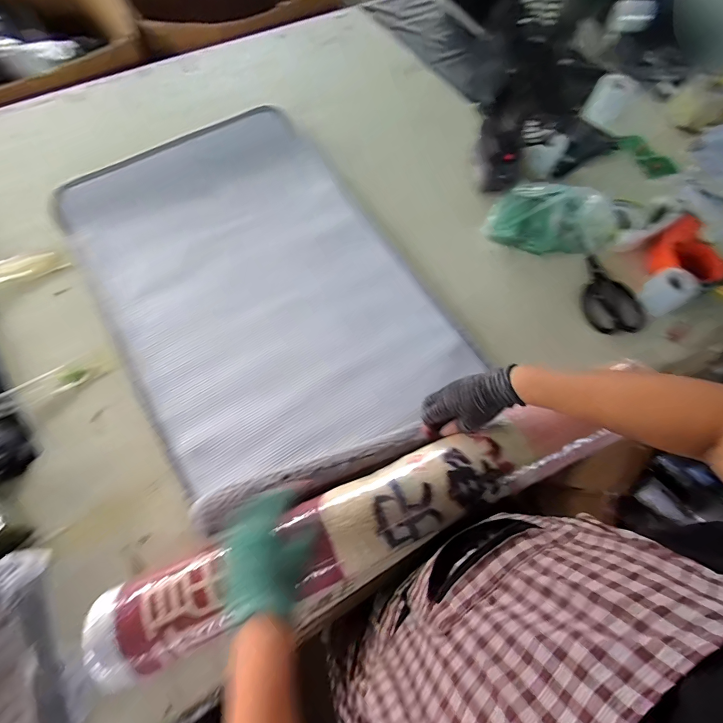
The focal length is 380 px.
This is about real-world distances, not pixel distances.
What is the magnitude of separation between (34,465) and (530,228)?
0.888 m

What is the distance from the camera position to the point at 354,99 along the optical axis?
2.425 ft

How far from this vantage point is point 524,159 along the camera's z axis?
0.711 m

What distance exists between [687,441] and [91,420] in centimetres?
76.8

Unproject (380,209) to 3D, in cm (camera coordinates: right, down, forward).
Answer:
(4.3, -34.2, 85.1)

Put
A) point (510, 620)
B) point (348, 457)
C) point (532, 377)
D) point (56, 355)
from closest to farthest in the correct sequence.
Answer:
point (510, 620) < point (532, 377) < point (348, 457) < point (56, 355)

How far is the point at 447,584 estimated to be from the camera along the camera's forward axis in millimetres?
339

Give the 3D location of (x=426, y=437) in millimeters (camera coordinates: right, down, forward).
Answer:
(92, 109, 542)

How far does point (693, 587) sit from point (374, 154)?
81.1 centimetres

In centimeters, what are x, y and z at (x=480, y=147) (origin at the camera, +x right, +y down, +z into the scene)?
(21.5, -38.6, 68.1)

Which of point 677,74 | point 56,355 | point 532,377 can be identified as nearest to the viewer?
point 532,377

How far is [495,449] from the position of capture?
0.490m

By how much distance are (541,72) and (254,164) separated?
0.526 m

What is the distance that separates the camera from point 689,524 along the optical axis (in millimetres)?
725

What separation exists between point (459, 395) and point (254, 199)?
1.847ft

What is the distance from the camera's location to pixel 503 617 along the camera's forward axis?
0.918ft

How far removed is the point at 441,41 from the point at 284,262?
66.6cm

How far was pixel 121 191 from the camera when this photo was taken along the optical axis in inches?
26.87

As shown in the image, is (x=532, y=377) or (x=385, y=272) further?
(x=385, y=272)

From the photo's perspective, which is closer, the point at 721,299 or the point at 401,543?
the point at 401,543

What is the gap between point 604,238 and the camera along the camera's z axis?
2.215 ft

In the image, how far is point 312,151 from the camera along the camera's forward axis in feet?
2.479
